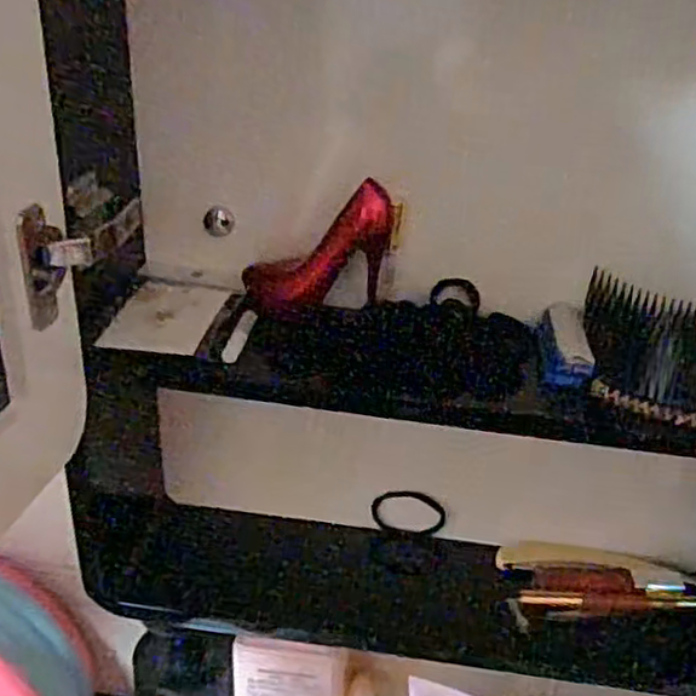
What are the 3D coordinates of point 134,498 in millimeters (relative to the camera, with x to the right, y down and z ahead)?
(-143, 102, 556)

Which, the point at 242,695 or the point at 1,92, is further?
the point at 242,695

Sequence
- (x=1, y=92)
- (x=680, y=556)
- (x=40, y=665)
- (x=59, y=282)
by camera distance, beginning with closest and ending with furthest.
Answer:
(x=1, y=92) → (x=59, y=282) → (x=680, y=556) → (x=40, y=665)

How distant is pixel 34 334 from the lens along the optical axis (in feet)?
1.35

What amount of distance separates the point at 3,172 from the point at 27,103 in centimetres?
3.5

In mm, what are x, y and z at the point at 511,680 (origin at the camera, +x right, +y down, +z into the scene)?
(147, 298, 694)

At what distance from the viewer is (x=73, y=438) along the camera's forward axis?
46.6 cm

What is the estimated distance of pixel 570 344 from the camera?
46.7 cm

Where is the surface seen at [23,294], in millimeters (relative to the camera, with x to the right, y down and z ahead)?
(-153, -25, 399)

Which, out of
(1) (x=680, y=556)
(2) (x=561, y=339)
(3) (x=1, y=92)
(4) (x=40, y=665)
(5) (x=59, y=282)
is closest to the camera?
(3) (x=1, y=92)

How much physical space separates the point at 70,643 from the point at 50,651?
26 mm

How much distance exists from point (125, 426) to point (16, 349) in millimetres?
161

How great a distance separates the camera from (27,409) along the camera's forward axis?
41.6cm

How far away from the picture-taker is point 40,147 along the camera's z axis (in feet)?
1.29

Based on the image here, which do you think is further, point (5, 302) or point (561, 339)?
point (561, 339)

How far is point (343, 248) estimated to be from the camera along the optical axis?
48.3 cm

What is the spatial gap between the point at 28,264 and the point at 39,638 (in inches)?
17.10

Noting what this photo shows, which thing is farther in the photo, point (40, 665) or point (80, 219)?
point (40, 665)

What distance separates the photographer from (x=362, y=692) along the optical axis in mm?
694

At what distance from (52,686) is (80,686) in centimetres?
3.1

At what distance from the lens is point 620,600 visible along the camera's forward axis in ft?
1.79

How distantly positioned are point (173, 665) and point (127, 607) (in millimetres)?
156

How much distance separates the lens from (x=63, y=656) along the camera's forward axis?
2.362 ft
